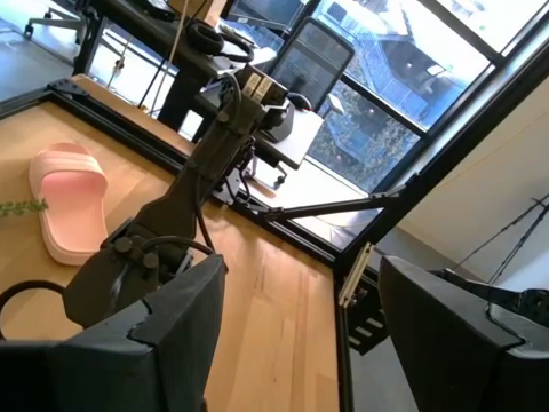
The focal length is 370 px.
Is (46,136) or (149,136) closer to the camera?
(46,136)

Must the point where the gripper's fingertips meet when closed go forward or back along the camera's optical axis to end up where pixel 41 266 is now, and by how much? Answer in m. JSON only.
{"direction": "forward", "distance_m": 0.364}

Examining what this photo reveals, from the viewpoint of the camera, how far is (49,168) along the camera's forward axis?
532mm

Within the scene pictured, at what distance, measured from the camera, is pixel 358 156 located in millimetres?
3595

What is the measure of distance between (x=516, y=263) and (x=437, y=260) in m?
0.696

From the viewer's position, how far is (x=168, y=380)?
0.064 metres

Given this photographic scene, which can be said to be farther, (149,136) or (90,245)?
(149,136)

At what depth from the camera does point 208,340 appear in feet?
0.288

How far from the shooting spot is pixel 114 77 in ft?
8.608

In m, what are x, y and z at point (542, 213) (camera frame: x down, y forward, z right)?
(0.064, 3.192, 2.319)

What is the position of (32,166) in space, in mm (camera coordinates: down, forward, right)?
(-59, 550, -365)

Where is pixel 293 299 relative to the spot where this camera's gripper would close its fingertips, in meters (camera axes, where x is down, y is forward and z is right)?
(0.161, 0.610, 0.027)

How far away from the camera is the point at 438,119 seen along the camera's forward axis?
3.371 m

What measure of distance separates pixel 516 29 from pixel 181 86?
312.6 cm

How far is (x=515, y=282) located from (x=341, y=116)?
2.259 metres

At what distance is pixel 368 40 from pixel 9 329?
3.380 m

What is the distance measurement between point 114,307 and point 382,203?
60.8 cm

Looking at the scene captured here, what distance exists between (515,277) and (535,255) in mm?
275

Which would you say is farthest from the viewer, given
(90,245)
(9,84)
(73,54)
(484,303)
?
(73,54)

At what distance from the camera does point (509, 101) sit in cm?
65.7

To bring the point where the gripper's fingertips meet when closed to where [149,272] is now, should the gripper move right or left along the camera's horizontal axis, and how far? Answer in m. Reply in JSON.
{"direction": "left", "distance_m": 0.119}

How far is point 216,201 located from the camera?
2.662 ft

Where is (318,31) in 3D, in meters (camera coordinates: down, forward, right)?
(-1.233, 2.621, 0.310)

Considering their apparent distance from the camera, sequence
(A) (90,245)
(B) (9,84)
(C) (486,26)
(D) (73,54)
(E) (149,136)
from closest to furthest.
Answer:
(A) (90,245) → (E) (149,136) → (B) (9,84) → (D) (73,54) → (C) (486,26)

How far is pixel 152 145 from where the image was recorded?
2.664 feet

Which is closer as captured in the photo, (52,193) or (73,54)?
(52,193)

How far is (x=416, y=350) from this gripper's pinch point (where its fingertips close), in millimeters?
37
